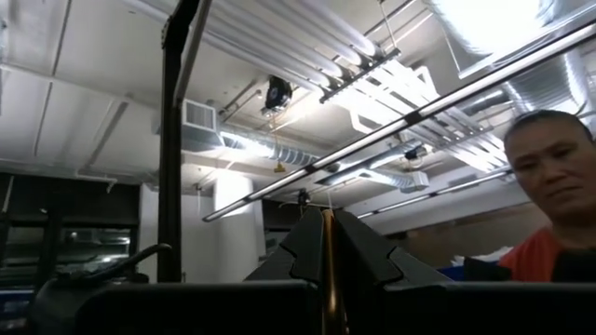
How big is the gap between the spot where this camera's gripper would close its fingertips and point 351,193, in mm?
5871

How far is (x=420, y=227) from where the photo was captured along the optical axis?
17.595ft

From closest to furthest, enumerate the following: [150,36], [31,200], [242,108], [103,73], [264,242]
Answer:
[150,36] → [103,73] → [242,108] → [31,200] → [264,242]

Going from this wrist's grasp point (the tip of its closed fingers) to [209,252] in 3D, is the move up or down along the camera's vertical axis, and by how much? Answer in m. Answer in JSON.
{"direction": "down", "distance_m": 1.251}

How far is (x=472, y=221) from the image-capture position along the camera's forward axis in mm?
4921

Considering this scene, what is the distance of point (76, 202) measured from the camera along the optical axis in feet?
13.728

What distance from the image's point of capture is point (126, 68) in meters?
2.634

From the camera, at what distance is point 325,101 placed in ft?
8.711

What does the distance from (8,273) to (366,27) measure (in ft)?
15.405

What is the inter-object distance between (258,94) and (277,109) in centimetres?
26.6

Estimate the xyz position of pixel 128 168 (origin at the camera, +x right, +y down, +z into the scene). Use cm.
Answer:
(-242.4, -2.0, 421.9)

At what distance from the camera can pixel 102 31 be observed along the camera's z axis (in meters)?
2.271

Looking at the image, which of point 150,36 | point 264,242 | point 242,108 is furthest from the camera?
point 264,242

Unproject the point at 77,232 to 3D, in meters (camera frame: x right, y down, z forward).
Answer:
(-3.225, 0.893, 4.306)

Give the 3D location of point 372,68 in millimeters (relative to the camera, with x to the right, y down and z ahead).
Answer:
(560, -796, 2346)

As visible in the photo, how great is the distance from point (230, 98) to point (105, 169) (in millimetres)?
2274

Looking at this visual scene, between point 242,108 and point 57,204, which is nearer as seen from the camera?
point 57,204

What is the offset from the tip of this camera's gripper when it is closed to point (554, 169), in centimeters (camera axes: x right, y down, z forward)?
(42.4, -2.0, 40.2)

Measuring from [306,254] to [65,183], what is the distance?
525.4 centimetres

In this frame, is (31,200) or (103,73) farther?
(31,200)

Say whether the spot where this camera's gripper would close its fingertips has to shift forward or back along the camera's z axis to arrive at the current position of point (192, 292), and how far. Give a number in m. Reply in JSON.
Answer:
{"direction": "back", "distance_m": 0.075}

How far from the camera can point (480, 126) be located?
11.442ft

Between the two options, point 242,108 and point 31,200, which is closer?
point 242,108

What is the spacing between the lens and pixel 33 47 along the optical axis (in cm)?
230.7

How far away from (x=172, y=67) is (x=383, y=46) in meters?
2.178

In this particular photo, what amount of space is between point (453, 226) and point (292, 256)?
5.710 metres

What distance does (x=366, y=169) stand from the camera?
4.522m
